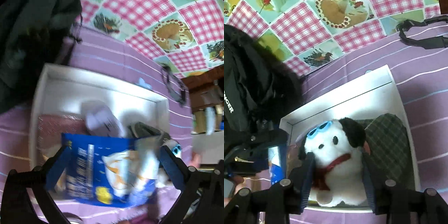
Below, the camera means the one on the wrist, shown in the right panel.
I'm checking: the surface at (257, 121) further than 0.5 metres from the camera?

No

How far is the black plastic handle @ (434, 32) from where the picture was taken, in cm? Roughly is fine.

Looks like 20 centimetres.

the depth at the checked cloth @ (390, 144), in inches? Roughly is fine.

5 inches or so.

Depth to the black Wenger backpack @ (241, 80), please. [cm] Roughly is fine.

About 28 centimetres from the camera.

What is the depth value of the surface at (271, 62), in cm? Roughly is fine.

36 centimetres.

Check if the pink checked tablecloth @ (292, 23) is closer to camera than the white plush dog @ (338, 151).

No

